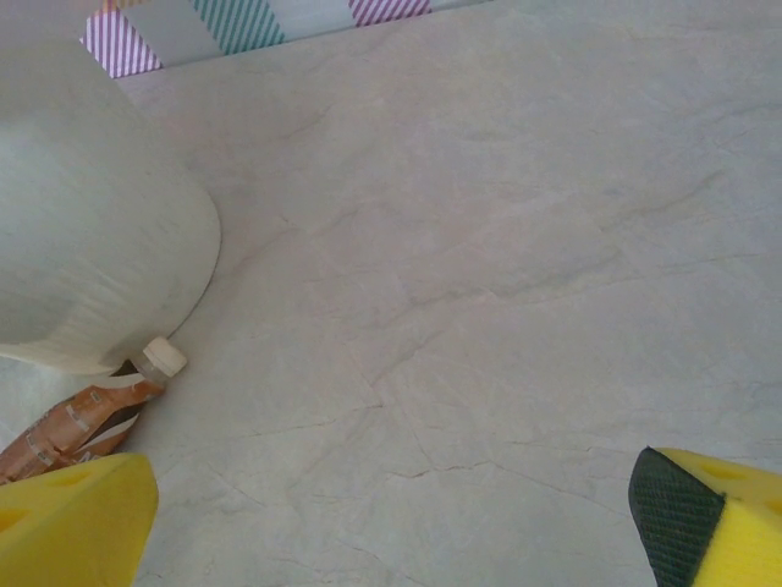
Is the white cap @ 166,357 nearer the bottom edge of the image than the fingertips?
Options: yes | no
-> no
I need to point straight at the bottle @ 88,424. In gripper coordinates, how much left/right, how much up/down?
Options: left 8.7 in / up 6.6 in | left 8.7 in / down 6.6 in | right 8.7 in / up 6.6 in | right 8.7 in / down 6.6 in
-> left 8.7 in / down 6.6 in
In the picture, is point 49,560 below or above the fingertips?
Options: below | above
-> below
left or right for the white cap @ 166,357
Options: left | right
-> left
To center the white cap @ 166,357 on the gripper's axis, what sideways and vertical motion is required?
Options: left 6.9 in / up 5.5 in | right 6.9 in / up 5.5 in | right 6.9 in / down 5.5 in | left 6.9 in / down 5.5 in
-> left 6.9 in / down 5.5 in
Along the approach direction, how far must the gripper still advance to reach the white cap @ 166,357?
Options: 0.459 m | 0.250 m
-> 0.250 m
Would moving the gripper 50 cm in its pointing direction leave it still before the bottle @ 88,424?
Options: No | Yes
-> No
